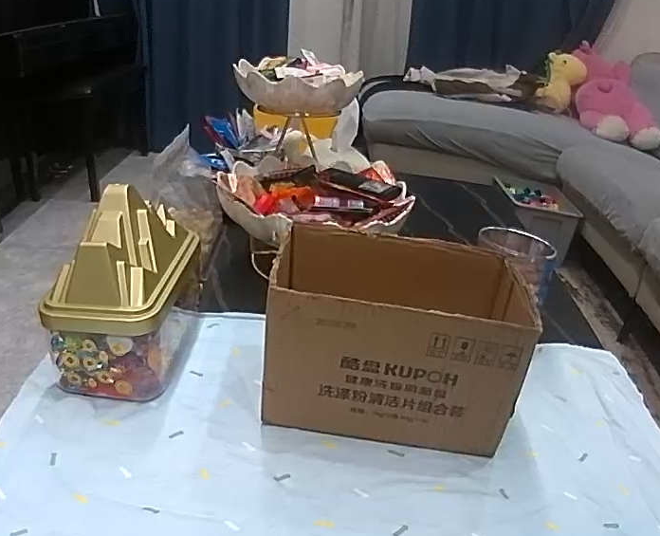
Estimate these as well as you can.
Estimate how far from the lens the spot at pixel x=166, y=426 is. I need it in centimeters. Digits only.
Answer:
52.4
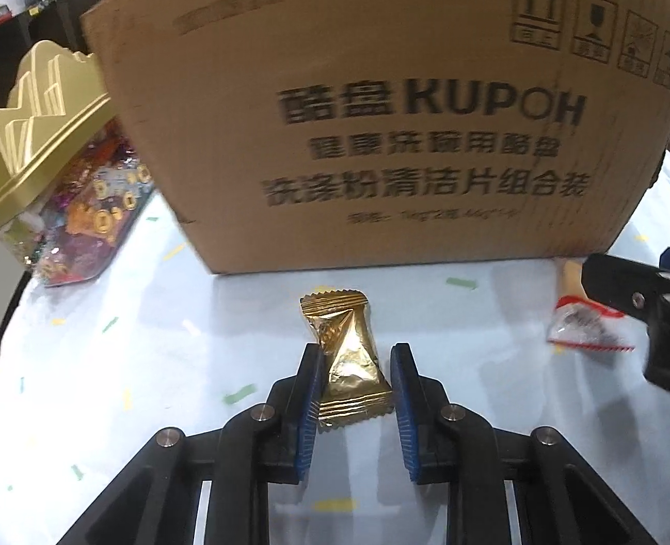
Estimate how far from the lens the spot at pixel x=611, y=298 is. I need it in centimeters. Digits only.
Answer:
8.0
